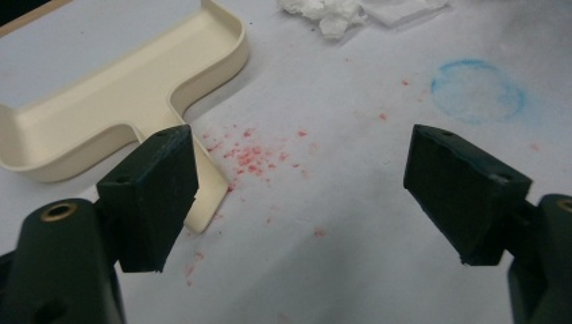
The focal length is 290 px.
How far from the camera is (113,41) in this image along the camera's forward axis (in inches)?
10.30

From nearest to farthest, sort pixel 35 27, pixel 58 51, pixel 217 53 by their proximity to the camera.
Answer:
1. pixel 217 53
2. pixel 58 51
3. pixel 35 27

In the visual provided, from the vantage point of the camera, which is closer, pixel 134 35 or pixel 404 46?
pixel 404 46

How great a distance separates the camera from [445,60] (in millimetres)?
177

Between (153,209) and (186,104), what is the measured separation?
12.6 cm

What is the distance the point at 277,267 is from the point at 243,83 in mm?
125

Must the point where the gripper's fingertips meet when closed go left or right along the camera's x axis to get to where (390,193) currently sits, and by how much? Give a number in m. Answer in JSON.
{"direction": "right", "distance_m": 0.044}

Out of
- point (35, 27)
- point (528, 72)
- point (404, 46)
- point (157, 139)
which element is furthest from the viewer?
point (35, 27)

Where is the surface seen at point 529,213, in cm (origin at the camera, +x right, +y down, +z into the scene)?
(5.9, 1.2, 7.0)

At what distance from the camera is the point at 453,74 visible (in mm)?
170

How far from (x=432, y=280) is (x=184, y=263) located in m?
0.108

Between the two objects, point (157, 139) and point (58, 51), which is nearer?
point (157, 139)

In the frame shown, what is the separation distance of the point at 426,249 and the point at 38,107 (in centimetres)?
28.0

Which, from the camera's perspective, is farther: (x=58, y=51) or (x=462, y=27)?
(x=58, y=51)

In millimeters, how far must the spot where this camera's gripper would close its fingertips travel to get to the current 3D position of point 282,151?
54

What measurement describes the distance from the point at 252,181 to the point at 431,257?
0.089 meters

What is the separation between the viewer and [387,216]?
0.434 ft

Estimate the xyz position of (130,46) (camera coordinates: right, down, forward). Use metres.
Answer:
(-0.135, -0.100, 0.251)

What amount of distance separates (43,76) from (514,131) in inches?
13.50

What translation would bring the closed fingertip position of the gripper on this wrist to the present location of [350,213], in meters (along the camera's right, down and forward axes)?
(0.025, 0.029, 0.028)

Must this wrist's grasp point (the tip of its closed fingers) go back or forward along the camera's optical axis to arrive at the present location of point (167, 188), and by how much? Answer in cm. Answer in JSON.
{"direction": "back", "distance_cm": 2.2}

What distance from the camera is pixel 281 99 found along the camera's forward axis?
184 mm

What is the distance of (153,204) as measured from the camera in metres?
0.077

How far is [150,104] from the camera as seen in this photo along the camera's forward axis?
20.2 cm

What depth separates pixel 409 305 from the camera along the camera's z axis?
11.2 cm

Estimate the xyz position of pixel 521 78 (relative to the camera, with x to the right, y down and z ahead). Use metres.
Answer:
(0.130, -0.046, 0.160)

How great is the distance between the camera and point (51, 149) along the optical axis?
7.71 inches
